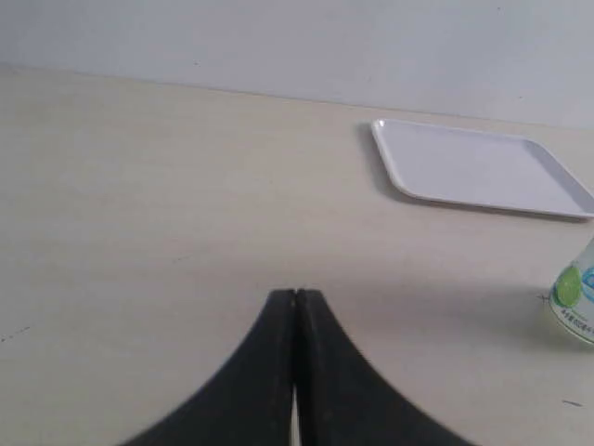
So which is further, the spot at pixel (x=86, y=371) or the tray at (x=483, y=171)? The tray at (x=483, y=171), by depth.
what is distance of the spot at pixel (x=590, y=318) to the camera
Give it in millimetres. Its depth is about 350 millimetres.
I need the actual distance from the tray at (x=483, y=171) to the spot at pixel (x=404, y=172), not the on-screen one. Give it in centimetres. Approximately 11.6 centimetres.
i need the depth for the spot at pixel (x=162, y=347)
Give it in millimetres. I'd estimate 312 millimetres.
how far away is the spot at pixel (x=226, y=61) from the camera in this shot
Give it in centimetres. Close to 65.8 centimetres.
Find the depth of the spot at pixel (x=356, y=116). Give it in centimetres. Maybe 68.2 centimetres.
